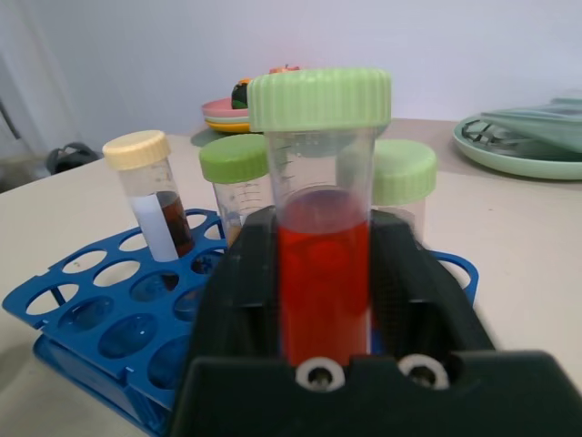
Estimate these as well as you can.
Q: Can you tell how far the red tube near (325, 273) is from the camera? Tell me briefly.
A: Looks like 8.7 centimeters.
Q: depth check: the spot at pixel (174, 290) vs the spot at pixel (237, 212), which is farther
Answer in a sentence.
A: I'd go with the spot at pixel (174, 290).
Q: Let me know how far beyond the spot at pixel (388, 96) the spot at pixel (25, 378) sits along the viewing direction. Tell me briefly.
A: by 14.0 centimeters
Q: What is the depth value of the spot at pixel (170, 182)? Answer in a sentence.
A: That's 20.1 centimeters.
Q: camera to the spot at pixel (35, 33) distance pls
Tell me briefly.
A: Somewhere near 111.6 centimeters.
Q: Could you estimate how far the spot at pixel (250, 154) is from the camera? Tell me briefly.
A: About 14.9 centimeters.
Q: The spot at pixel (250, 154) and the red tube near (325, 273): distance? Answer in a sentence.
A: It comes to 7.7 centimeters.
